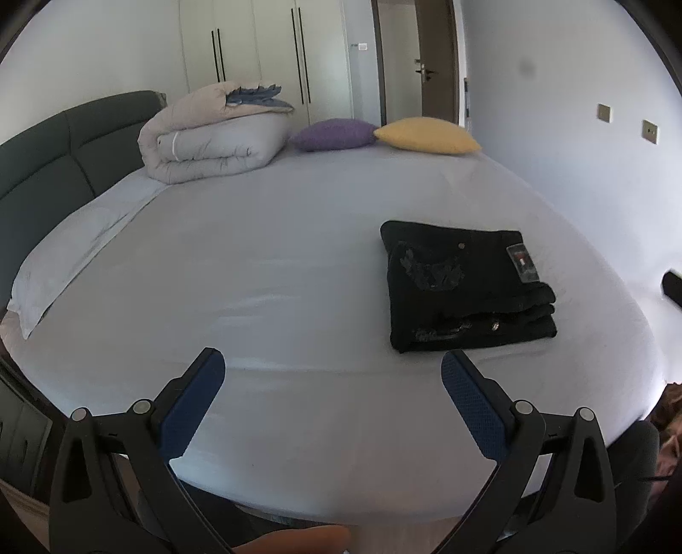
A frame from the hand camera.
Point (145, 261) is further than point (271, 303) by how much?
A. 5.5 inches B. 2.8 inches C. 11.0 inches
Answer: A. 5.5 inches
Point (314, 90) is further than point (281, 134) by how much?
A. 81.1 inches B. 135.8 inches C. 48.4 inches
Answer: C. 48.4 inches
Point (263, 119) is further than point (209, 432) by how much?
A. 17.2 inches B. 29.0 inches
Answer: B. 29.0 inches
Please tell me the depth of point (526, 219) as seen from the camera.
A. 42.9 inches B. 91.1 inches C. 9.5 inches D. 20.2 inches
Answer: D. 20.2 inches
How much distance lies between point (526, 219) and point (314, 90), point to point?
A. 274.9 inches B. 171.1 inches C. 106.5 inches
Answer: C. 106.5 inches
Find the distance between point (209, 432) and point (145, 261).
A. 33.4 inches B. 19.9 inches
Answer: B. 19.9 inches
